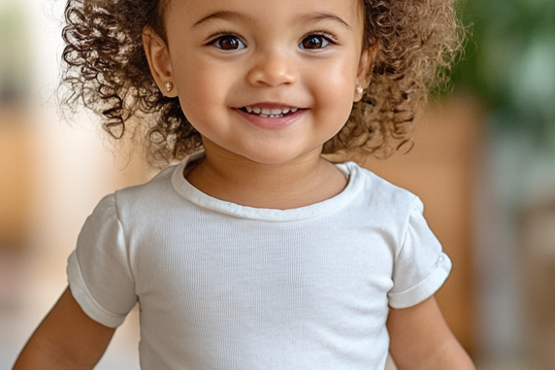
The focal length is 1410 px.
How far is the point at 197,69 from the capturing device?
1.01m

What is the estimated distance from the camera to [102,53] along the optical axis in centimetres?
112

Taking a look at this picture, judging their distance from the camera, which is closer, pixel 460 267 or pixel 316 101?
pixel 316 101

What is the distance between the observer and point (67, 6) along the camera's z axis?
113 centimetres

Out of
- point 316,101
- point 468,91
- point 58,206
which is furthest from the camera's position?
point 58,206

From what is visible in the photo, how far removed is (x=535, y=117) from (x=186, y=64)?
3.54 m

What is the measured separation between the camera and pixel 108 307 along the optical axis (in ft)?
3.47

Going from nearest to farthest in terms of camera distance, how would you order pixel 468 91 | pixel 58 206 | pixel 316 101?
pixel 316 101
pixel 468 91
pixel 58 206

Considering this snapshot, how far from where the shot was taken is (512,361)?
4632 millimetres

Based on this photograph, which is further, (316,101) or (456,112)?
(456,112)

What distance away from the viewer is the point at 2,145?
24.3 ft

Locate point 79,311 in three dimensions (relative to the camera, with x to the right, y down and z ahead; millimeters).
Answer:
(-151, 96, 1071)

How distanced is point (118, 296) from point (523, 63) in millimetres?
3543

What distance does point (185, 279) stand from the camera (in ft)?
3.37

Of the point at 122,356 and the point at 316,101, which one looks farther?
the point at 122,356

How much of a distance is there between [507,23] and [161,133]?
3.35 m

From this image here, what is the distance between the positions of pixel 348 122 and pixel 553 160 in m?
3.47

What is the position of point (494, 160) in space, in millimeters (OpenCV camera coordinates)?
(745, -83, 4857)

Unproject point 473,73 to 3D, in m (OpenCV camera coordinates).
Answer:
(0.62, -0.35, 4.46)

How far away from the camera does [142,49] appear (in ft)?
3.66

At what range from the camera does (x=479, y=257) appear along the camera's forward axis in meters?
4.86

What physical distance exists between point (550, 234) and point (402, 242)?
199 centimetres

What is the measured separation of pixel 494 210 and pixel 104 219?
3927mm
